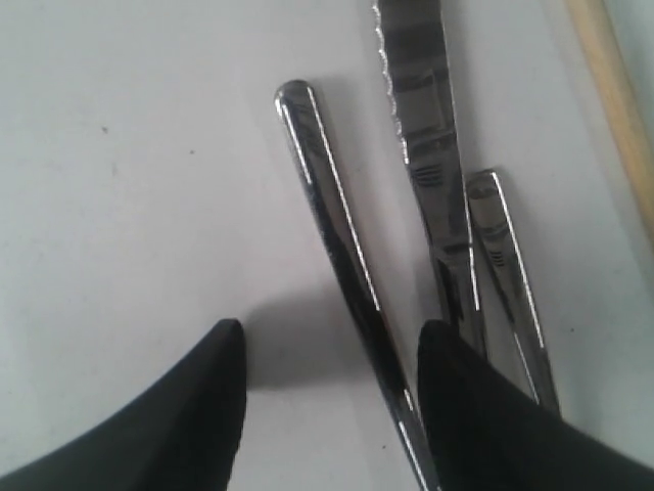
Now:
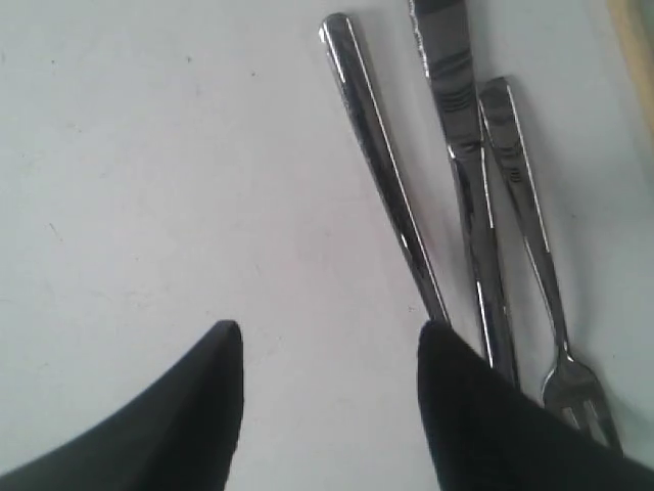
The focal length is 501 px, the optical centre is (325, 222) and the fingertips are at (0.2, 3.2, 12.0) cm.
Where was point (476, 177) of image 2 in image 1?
[464, 280]
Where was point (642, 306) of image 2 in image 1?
[644, 425]
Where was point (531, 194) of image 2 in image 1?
[521, 284]
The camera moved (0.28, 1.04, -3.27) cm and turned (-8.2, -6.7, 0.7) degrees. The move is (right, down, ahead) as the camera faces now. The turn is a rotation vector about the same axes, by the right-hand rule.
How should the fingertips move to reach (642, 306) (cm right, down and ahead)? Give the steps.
Match in image 1: (644, 425)
Lens distortion: small
With the camera's turn undone = (644, 425) rotated by (8.2, 6.7, -0.7) degrees = (717, 355)
Shift in x = 717 - 642 = 75 px
Pixels from centre = 717 - 325 = 392 px
Depth = (focal length * move right - pixels from centre * move ahead) / shift = (501 * 0.28 - 392 * (-3.27)) / 75 = (140.28 - (-1281.84)) / 75 = 1422.12 / 75 = 19.0 cm
Right of the camera: about 11.9 cm
Down from the camera: about 3.1 cm
Offset = (right, down, depth) - fingertips = (11.9, 3.1, 19.0) - (0.2, 3.2, 12.0) = (11.7, -0.1, 7.0) cm
Is that point where the fingertips would close? no
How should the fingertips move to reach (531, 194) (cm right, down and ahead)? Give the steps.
Match in image 1: (521, 284)
Lens distortion: small
With the camera's turn undone = (521, 284) rotated by (8.2, 6.7, -0.7) degrees = (591, 210)
Shift in x = 591 - 531 = 60 px
Pixels from centre = 591 - 325 = 266 px
Depth = (focal length * move right - pixels from centre * move ahead) / shift = (501 * 0.28 - 266 * (-3.27)) / 60 = (140.28 - (-869.82)) / 60 = 1010.1 / 60 = 16.8 cm
Right of the camera = (x - centre x) * depth / focal length = (531 - 325) * 16.8 / 501 = 6.9 cm
Down from the camera = (y - centre y) * depth / focal length = (194 - 222) * 16.8 / 501 = -0.9 cm
Offset = (right, down, depth) - fingertips = (6.9, -0.9, 16.8) - (0.2, 3.2, 12.0) = (6.7, -4.1, 4.8) cm
Is that point where the fingertips would close? no
